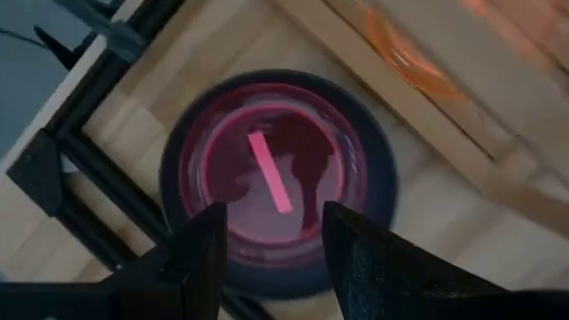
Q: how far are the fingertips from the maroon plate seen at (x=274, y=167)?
Around 7.8 in, I'd say.
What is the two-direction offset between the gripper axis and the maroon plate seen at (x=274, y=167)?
You'd move 0.4 in to the right and 2.2 in down.
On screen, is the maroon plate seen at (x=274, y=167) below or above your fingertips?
The maroon plate seen at (x=274, y=167) appears above the fingertips in the image.
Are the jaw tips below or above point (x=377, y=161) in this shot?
In the shot, the jaw tips are below point (x=377, y=161).
